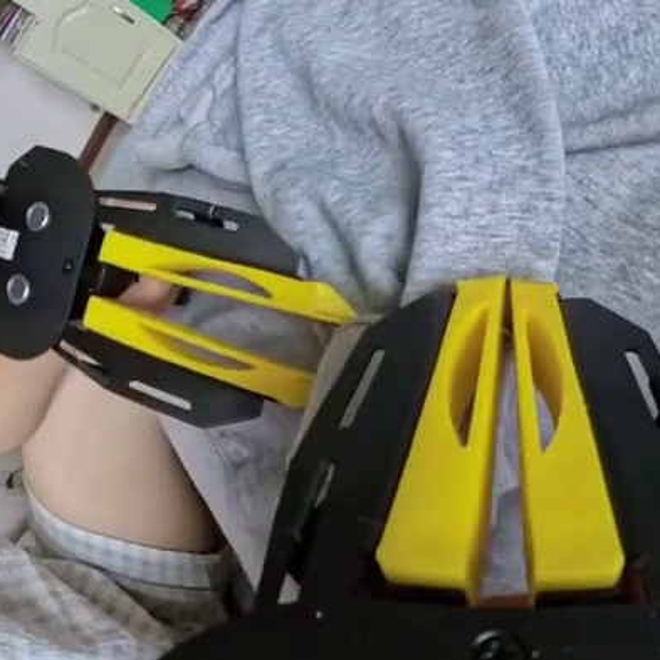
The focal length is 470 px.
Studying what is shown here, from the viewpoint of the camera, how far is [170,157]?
0.495 m

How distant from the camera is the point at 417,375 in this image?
91 mm

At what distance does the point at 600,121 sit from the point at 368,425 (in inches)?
9.30

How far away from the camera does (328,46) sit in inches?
16.24

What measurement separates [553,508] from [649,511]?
0.015m

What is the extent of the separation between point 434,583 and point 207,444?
367 mm

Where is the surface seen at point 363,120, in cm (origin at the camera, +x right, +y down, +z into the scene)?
(1.8, -15.5, 33.7)

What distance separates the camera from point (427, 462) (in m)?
0.075

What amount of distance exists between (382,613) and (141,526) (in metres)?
0.798

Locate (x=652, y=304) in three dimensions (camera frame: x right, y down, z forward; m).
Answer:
(0.161, -0.012, 0.200)

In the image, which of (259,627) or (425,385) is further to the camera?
(425,385)

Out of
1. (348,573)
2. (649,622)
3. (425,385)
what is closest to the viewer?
(649,622)

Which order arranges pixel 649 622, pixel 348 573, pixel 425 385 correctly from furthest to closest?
pixel 425 385
pixel 348 573
pixel 649 622

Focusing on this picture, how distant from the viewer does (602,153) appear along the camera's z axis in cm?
22.5

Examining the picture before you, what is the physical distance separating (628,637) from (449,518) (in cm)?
3.1

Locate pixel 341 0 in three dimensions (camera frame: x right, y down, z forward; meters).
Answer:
(-0.012, -0.332, 0.426)

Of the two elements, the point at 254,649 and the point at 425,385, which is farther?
the point at 425,385

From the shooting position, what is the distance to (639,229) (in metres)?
0.210

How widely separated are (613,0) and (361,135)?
211 millimetres

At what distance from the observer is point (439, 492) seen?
0.070 metres

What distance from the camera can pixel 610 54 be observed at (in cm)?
23.6

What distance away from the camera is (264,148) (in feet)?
1.324
